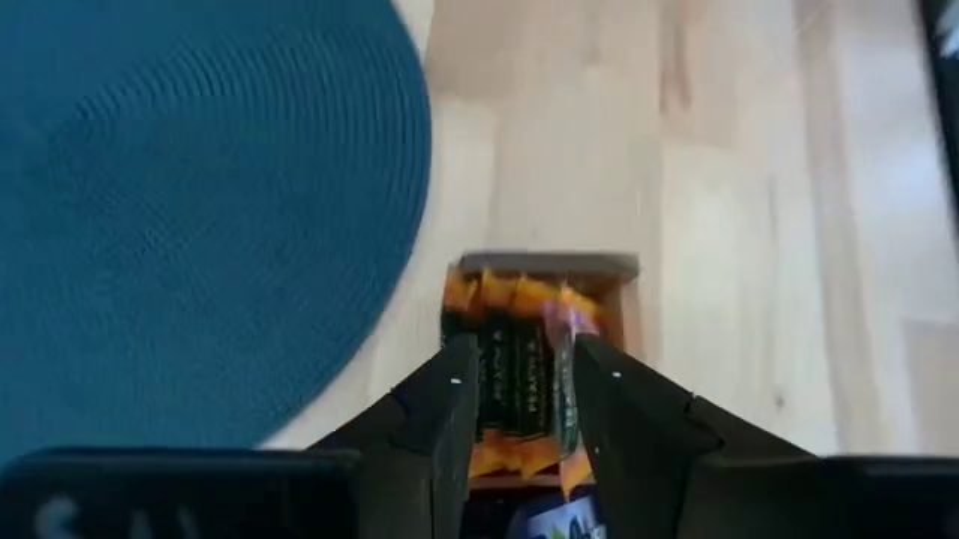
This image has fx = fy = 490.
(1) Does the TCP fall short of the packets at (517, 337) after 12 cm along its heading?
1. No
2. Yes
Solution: 1
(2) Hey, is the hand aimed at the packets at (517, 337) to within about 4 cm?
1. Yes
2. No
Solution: 1
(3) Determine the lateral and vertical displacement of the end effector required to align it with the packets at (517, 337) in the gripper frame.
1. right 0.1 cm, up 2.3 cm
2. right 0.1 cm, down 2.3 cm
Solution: 2
